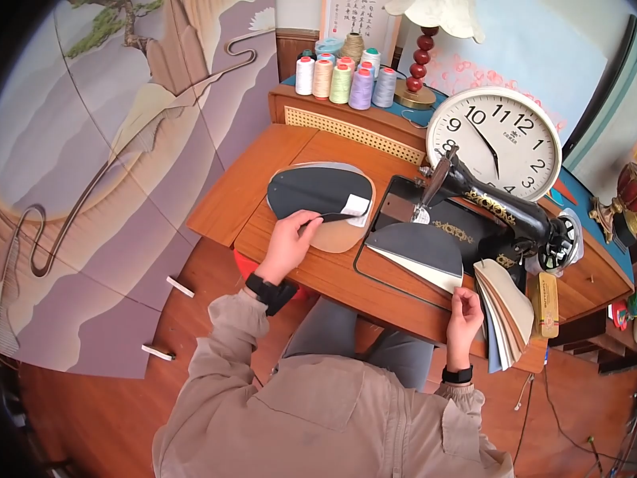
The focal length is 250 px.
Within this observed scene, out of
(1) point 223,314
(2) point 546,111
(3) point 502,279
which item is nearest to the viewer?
(1) point 223,314

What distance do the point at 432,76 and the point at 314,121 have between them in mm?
421

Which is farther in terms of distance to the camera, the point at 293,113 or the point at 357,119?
the point at 293,113

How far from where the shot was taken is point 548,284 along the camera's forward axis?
38.3 cm

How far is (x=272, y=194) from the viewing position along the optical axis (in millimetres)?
512

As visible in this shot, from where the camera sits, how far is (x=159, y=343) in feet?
3.406

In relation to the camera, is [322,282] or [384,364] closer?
[322,282]

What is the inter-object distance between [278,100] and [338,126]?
0.200m

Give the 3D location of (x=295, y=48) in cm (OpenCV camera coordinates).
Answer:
(-12.4, -81.7, 81.6)

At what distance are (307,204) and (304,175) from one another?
0.251 ft

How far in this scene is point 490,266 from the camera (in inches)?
16.40

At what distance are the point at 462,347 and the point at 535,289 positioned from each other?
27.7 cm

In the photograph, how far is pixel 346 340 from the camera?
651 mm

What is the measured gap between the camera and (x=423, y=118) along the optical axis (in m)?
0.550

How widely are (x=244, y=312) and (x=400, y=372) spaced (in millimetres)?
453

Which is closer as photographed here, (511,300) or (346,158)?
(511,300)

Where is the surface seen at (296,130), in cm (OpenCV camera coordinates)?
(-7.1, -31.8, 67.4)

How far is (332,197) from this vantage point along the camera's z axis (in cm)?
50.5

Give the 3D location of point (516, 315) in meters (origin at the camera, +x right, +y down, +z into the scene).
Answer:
(0.402, 0.155, 0.363)

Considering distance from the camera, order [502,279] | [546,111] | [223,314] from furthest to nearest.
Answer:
[546,111]
[502,279]
[223,314]

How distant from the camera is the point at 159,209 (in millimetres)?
910

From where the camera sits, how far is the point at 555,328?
33.3 cm

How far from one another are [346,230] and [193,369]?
0.374 metres
